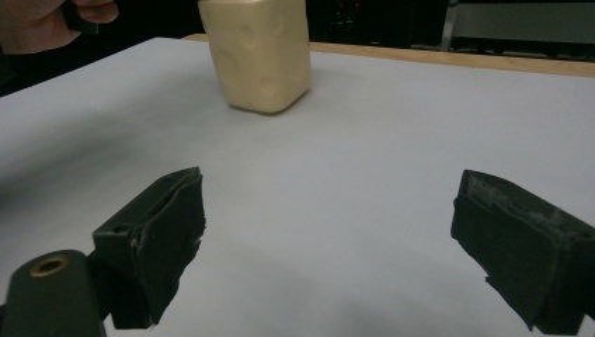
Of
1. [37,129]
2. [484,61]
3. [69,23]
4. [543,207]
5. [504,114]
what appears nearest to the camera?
[543,207]

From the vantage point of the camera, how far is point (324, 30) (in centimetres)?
158.8

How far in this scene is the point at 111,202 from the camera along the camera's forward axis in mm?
243

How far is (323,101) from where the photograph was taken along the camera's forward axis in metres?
0.330

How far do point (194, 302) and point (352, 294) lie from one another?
8.8 centimetres

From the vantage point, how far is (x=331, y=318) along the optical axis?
15.6 centimetres

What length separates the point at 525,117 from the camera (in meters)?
0.267

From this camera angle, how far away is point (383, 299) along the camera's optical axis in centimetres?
16.0

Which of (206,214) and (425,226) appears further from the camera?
(206,214)

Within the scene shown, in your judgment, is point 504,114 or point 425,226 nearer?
point 425,226

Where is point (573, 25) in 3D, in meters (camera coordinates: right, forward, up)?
(1.131, 1.240, 0.585)

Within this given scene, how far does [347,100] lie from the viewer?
0.328 meters

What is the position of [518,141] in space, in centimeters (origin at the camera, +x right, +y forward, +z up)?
(18.0, 24.4, 2.3)

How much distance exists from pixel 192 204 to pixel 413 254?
0.139 metres

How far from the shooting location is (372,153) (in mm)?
254

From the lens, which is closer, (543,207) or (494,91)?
(543,207)

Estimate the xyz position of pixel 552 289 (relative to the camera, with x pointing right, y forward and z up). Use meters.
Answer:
(0.052, 0.062, -0.025)

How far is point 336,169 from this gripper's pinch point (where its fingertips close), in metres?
0.134

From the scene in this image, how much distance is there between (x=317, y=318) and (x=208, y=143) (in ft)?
0.641

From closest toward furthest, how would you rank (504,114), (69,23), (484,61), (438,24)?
(69,23)
(504,114)
(484,61)
(438,24)

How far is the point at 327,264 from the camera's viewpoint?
0.179 meters

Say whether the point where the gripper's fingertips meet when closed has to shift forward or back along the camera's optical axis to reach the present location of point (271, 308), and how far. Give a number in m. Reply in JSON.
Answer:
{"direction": "forward", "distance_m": 0.051}

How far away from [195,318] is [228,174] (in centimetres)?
11.8

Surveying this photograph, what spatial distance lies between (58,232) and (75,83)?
34.5 centimetres

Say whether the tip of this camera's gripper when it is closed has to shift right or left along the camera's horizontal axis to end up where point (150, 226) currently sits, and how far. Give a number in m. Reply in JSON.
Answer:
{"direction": "left", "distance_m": 0.041}

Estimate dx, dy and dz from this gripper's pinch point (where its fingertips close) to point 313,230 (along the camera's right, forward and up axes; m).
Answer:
(0.002, 0.087, -0.032)

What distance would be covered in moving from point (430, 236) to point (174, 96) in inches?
13.40
